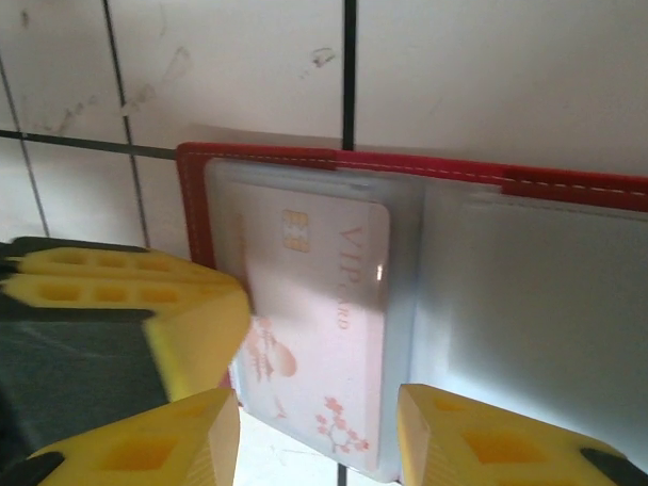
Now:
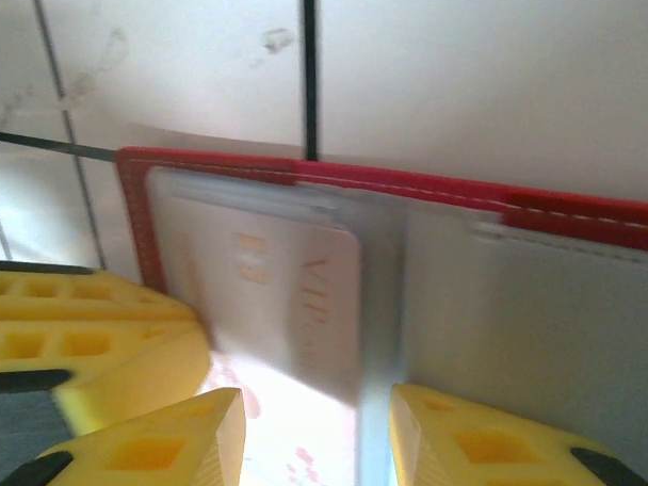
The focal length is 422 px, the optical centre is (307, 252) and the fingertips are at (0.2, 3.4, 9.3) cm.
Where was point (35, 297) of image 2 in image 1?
[108, 267]
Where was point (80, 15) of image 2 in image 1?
[148, 36]
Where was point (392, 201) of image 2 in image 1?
[416, 179]
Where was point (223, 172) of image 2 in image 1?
[273, 161]
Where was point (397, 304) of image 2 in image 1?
[417, 264]
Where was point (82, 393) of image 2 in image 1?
[162, 328]
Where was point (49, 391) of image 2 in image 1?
[139, 323]
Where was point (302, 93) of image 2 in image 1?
[341, 97]
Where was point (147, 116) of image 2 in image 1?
[205, 118]
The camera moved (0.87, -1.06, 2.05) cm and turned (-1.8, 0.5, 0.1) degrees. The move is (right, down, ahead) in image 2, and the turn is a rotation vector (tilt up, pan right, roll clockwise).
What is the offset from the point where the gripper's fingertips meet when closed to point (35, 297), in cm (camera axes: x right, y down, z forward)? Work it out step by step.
In image 1: (108, 267)
Lens distortion: small
Corrected for the turn = (108, 267) rotated by (1.8, -0.5, -0.1) degrees = (104, 254)
Parallax in x = 104 - 35 = 69 px
Pixels from centre = 104 - 307 = -203 px
Depth = (focal length * move right - pixels from centre * move ahead) / parallax = (422 * 0.87 - (-203) * 2.05) / 69 = (367.14 - (-416.15)) / 69 = 783.29 / 69 = 11.4 cm
Right of the camera = (x - centre x) * depth / focal length = (35 - 307) * 11.4 / 422 = -7.3 cm
Down from the camera = (y - centre y) * depth / focal length = (297 - 252) * 11.4 / 422 = 1.2 cm
From the fingertips = (right, down, depth) - fingertips = (-7.3, 1.2, 11.4) - (0.2, 3.4, 9.3) = (-7.5, -2.2, 2.1) cm
Is that point where the fingertips would close? no
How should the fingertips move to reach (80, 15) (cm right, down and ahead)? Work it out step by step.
In image 1: (148, 36)
Lens distortion: small
Corrected for the turn = (148, 36) rotated by (1.8, -0.5, -0.1) degrees = (141, 19)
Parallax in x = 141 - 80 = 61 px
Pixels from centre = 141 - 307 = -166 px
Depth = (focal length * move right - pixels from centre * move ahead) / parallax = (422 * 0.87 - (-166) * 2.05) / 61 = (367.14 - (-340.3)) / 61 = 707.44 / 61 = 11.6 cm
Right of the camera = (x - centre x) * depth / focal length = (80 - 307) * 11.6 / 422 = -6.2 cm
Down from the camera = (y - centre y) * depth / focal length = (15 - 252) * 11.6 / 422 = -6.5 cm
From the fingertips = (right, down, depth) - fingertips = (-6.2, -6.5, 11.6) - (0.2, 3.4, 9.3) = (-6.4, -9.9, 2.3) cm
Is that point where the fingertips would close? no
